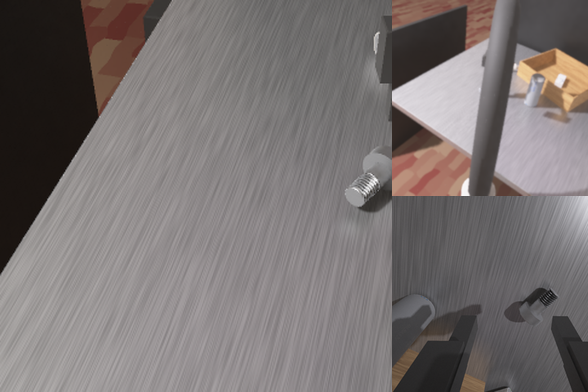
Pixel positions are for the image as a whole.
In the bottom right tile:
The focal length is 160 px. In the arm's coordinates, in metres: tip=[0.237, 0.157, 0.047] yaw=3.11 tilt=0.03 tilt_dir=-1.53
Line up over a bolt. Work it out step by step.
Bolt: pixel (537, 307)
Where the gripper would land: (513, 281)
Offset right in the image ≈ 0.036 m
Offset up in the image ≈ -0.030 m
Image right, in the arm's axes = (cos(yaw), sin(yaw)) = (cos(3.11), sin(3.11)) = (-1.000, 0.032)
Image up, in the arm's axes = (-sin(yaw), cos(yaw)) = (-0.032, -1.000)
Move = offset right * image right + offset up * image up = 0.036 * (-1.000, 0.032) + (-0.030) * (-0.032, -1.000) = (-0.035, 0.031) m
Target = tip + move = (0.237, 0.157) + (-0.035, 0.031) = (0.202, 0.188) m
Length of the move = sqrt((-0.035)^2 + 0.031^2) = 0.047 m
Lined up before moving (within 0.02 m)? 0.047 >= 0.02, so no
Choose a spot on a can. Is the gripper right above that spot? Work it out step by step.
Can: pixel (404, 327)
Where the gripper would land: (513, 281)
Offset right in the image ≈ -0.129 m
Offset up in the image ≈ -0.034 m
Image right, in the arm's axes = (cos(yaw), sin(yaw)) = (cos(3.11), sin(3.11)) = (-1.000, 0.032)
Image up, in the arm's axes = (-sin(yaw), cos(yaw)) = (-0.032, -1.000)
Move = offset right * image right + offset up * image up = -0.129 * (-1.000, 0.032) + (-0.034) * (-0.032, -1.000) = (0.130, 0.030) m
Target = tip + move = (0.237, 0.157) + (0.130, 0.030) = (0.367, 0.187) m
Length of the move = sqrt(0.130^2 + 0.030^2) = 0.133 m
Lined up (within 0.02 m)? 0.133 >= 0.02, so no
